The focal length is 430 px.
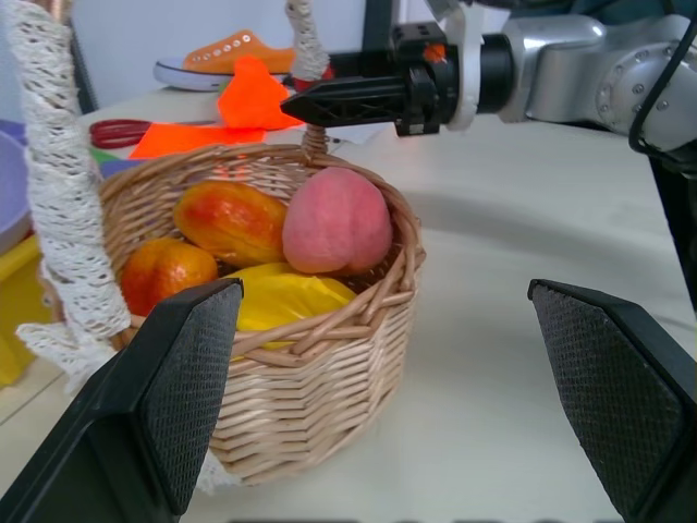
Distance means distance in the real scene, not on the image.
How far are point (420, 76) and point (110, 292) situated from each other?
20.0 cm

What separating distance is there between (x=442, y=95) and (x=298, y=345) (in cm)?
17.6

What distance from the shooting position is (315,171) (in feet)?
1.027

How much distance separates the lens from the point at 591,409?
0.256 ft

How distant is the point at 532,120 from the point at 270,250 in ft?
0.649

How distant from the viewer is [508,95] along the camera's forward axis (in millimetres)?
273

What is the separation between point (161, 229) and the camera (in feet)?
0.989

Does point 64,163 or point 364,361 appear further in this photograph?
point 364,361

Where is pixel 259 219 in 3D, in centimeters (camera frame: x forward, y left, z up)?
(29.3, 6.0, 3.0)

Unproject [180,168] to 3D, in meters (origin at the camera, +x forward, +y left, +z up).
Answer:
(0.298, 0.117, 0.066)

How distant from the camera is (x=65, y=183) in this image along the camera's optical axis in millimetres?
129

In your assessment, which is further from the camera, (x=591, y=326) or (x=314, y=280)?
(x=314, y=280)

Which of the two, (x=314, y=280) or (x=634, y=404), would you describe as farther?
(x=314, y=280)

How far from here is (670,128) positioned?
0.251m

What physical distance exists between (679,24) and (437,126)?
0.143 meters

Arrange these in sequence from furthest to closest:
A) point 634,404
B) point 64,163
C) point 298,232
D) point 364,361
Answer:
point 298,232 → point 364,361 → point 64,163 → point 634,404

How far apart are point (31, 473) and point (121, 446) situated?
0.033 feet

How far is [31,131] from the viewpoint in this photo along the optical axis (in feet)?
0.397

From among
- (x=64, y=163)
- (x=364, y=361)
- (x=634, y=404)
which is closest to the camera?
(x=634, y=404)

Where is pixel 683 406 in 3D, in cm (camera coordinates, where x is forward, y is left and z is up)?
(5.7, -4.5, -2.0)

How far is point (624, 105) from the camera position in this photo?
25.5cm

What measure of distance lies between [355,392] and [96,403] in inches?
6.56

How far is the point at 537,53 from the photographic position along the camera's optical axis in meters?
0.259
